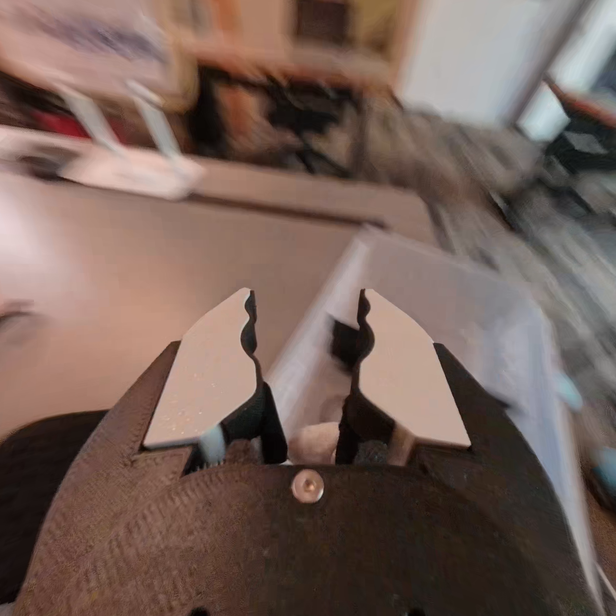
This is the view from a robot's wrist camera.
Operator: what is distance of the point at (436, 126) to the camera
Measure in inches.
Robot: ~134.9 inches.
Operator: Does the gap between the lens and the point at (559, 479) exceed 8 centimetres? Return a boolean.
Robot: True
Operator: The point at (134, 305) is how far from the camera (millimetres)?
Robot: ~356 millimetres.
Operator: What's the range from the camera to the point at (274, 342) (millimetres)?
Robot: ~340 millimetres.
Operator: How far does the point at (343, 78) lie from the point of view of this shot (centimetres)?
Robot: ~129.1 centimetres.
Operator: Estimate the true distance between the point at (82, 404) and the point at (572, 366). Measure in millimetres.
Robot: ~1791 millimetres.
